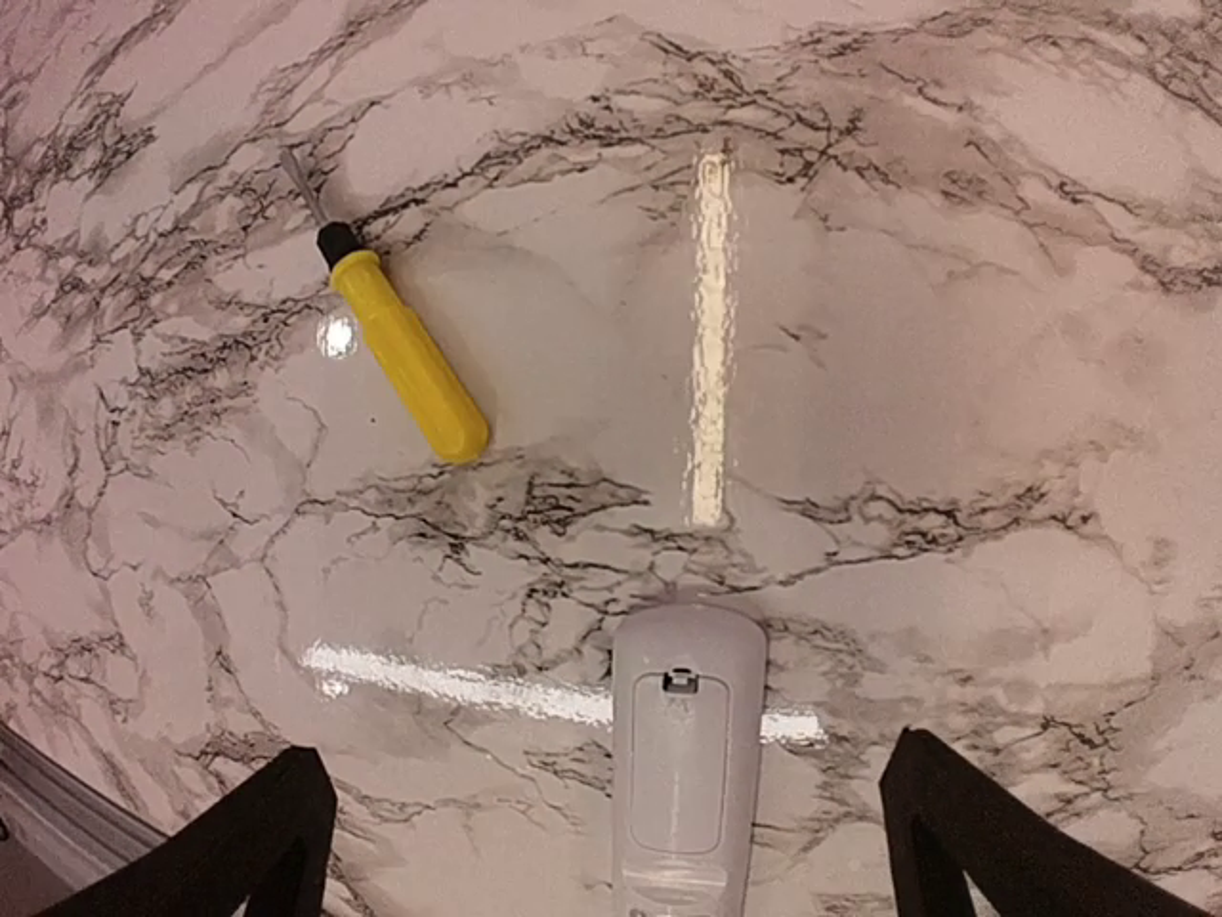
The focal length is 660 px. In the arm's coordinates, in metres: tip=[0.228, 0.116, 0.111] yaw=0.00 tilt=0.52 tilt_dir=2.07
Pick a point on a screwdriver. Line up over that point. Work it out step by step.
Screwdriver: at (413, 363)
Where the gripper would land: (686, 632)
Gap right in the image: about -0.086 m
Gap up in the image: about 0.078 m
Image right, in the arm's axes = (cos(yaw), sin(yaw)) = (cos(0.00), sin(0.00)) = (1.000, 0.000)
Image up, in the arm's axes = (-sin(yaw), cos(yaw)) = (0.000, 1.000)
Move = gap right * image right + gap up * image up = -0.086 * (1.000, 0.000) + 0.078 * (0.000, 1.000) = (-0.086, 0.078) m
Goal = tip + move = (0.228, 0.116) + (-0.086, 0.078) = (0.142, 0.194) m
Length of the move = sqrt((-0.086)^2 + 0.078^2) = 0.116 m
Already lined up (within 0.02 m)? 0.116 >= 0.02, so no
